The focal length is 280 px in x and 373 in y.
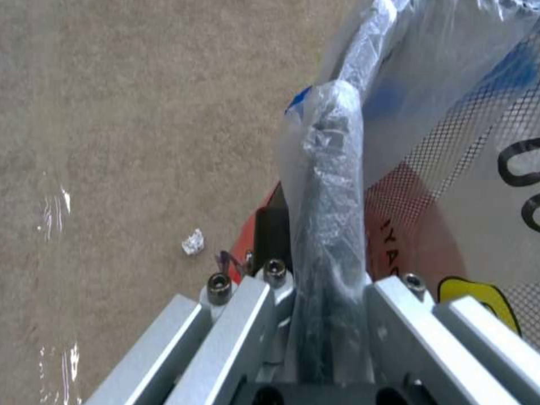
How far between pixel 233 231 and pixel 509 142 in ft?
1.178

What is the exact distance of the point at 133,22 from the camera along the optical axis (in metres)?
0.579

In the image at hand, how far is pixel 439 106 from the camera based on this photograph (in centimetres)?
15.5

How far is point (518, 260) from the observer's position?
0.583 ft

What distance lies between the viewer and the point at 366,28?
11.6 cm

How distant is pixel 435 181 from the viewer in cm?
20.1

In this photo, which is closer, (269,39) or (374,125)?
(374,125)

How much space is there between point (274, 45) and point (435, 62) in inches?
21.92

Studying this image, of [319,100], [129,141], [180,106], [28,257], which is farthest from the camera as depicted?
[180,106]

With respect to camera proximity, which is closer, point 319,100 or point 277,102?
point 319,100

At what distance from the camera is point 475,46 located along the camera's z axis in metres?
0.132

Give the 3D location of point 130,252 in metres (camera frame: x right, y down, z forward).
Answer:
(-0.205, 0.056, 0.410)

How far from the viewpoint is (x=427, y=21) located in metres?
0.131

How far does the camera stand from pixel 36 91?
47.5 centimetres

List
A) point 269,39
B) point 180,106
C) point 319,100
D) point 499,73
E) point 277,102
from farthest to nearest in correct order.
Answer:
point 269,39, point 277,102, point 180,106, point 499,73, point 319,100

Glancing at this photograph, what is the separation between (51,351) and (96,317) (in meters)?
0.054

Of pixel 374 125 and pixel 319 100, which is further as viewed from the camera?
pixel 374 125

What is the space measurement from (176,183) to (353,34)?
39.8cm

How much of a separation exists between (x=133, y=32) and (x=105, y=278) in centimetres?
39.2

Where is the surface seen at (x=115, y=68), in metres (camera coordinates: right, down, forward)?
(-0.294, -0.191, 0.527)

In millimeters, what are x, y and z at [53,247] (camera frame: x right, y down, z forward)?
(-306, 48, 391)

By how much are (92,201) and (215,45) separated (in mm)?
347

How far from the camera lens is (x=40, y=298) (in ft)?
1.199
